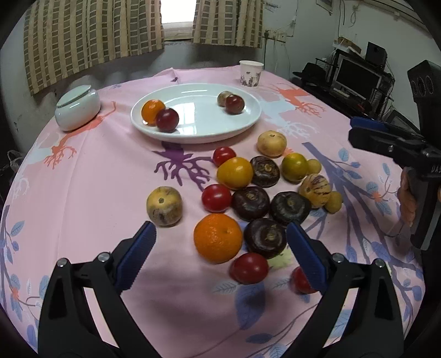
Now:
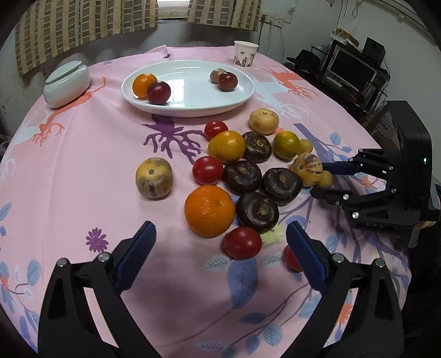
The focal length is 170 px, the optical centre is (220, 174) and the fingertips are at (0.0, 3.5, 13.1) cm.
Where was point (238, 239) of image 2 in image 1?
[246, 265]
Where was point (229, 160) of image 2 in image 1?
[237, 187]
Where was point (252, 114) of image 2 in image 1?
[260, 137]
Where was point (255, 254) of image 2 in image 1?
[262, 278]
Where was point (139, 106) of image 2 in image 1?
[148, 134]
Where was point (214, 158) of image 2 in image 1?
[223, 185]
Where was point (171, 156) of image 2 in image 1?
[181, 183]
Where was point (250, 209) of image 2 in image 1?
[257, 235]
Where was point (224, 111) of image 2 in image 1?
[232, 136]
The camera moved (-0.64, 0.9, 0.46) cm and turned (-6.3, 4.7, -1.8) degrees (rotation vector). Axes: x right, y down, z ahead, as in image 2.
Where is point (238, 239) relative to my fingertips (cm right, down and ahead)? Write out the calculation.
In image 1: (246, 265)
Lens distortion: too large to triangulate
Depth ~ 12.8 cm
Right of the camera ~ 1.5 cm
Down from the camera ~ 5.2 cm
From the fingertips = (right, down, depth) - fingertips = (1.5, 5.2, 12.8) - (0.0, 3.5, 13.1) = (1.5, 1.7, -0.3) cm
Between the fingers? maybe
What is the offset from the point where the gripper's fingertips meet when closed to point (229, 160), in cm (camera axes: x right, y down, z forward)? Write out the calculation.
In image 1: (237, 187)
Lens distortion: small
Without the rotation = (237, 187) rotated by (6.3, -4.7, 1.8) degrees = (223, 169)
Shift in y = 169 - 160 = 9 px, too small to triangulate
Depth ~ 18.7 cm
Right of the camera = (x - centre x) * depth / focal length = (229 - 220) * 18.7 / 170 = 1.0 cm
Down from the camera = (y - centre y) * depth / focal length = (160 - 174) * 18.7 / 170 = -1.5 cm
From the fingertips = (right, down, depth) - fingertips = (1.0, -1.5, 18.7) - (0.0, 3.5, 13.1) = (1.0, -5.0, 5.6) cm
Between the fingers? no
